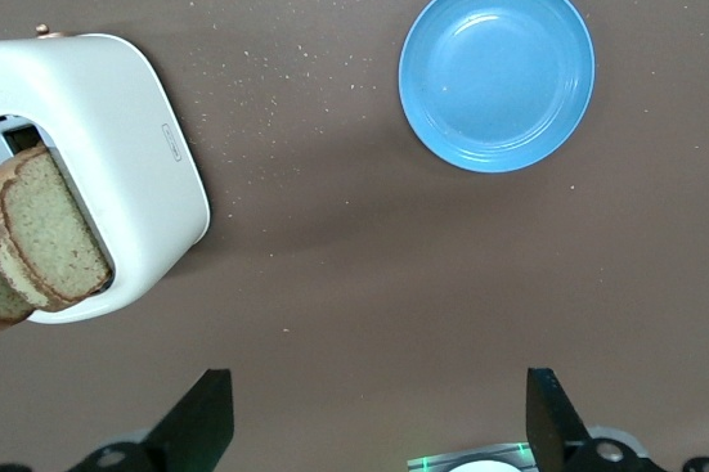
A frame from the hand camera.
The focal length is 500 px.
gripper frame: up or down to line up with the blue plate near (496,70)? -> up
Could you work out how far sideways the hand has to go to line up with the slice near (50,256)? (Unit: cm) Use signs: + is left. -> 24.0
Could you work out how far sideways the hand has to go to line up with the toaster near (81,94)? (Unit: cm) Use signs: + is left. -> 24.0
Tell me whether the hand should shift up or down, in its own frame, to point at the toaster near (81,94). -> up
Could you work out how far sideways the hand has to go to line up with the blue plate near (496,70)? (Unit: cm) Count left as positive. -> -9.5
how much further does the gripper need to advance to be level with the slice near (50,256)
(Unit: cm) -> 17.6
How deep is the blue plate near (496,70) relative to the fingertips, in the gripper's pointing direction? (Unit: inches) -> 14.4
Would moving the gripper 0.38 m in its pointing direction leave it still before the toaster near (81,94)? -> no
